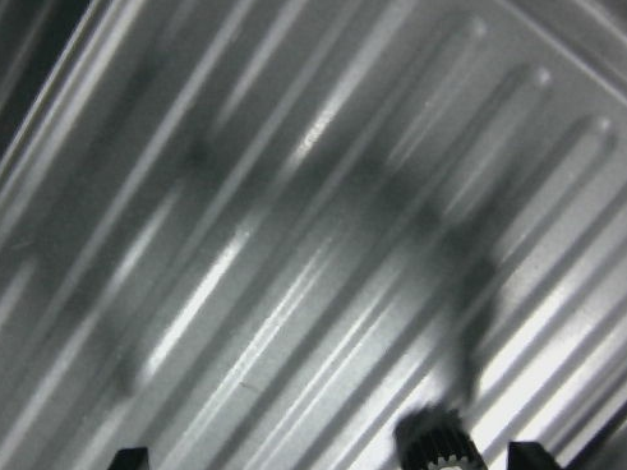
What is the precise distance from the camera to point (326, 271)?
0.152m

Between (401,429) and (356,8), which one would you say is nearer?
(356,8)

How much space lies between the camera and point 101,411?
15.9cm

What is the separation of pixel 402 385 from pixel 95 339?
0.083 m

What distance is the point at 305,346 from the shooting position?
156mm

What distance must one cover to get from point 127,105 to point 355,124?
2.14 inches

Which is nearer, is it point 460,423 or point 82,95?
point 82,95

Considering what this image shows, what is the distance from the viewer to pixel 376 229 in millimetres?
149

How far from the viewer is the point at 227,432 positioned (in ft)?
0.531

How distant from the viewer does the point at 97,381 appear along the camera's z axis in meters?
0.156

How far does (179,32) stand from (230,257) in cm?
5.5

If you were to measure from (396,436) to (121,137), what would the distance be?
0.107 metres

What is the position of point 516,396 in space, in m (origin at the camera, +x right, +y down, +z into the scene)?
(0.055, 0.044, 0.163)

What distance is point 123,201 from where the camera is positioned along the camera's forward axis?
0.475 ft

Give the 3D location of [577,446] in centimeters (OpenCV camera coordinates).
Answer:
(7.3, 5.9, 16.7)

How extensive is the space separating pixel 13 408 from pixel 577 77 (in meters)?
0.167

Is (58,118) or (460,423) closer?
(58,118)

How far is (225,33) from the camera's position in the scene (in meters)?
0.136

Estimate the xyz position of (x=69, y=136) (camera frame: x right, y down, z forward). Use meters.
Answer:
(-0.059, -0.024, 0.140)

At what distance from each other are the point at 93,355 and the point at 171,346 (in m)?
0.021

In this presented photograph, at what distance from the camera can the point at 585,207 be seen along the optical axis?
0.494 feet
